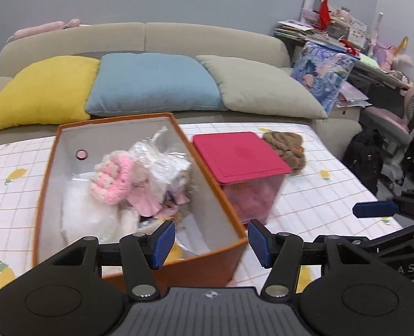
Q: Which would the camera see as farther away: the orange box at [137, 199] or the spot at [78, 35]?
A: spot at [78, 35]
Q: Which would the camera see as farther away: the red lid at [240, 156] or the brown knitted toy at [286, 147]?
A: brown knitted toy
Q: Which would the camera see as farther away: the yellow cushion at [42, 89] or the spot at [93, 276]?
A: yellow cushion at [42, 89]
